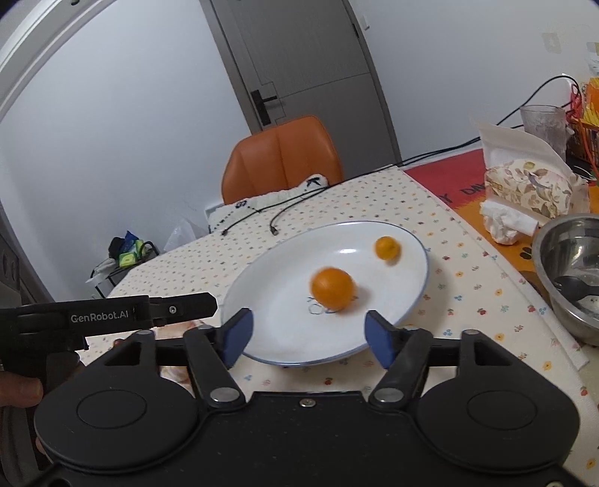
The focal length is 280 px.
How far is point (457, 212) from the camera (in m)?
0.340
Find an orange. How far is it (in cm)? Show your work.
Location: (331, 284)
Endpoints: (317, 272), (349, 303)
Apparent size = √((349 − 317)² + (303 − 272)²) = 45 px
True size ≈ 4.0 cm
Depth = focal length × true size ÷ apparent size = 280 × 4.0 ÷ 45 = 24.9 cm
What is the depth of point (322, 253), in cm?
33.2
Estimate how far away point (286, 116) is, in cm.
156.6
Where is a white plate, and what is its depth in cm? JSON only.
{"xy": [296, 332], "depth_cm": 25.4}
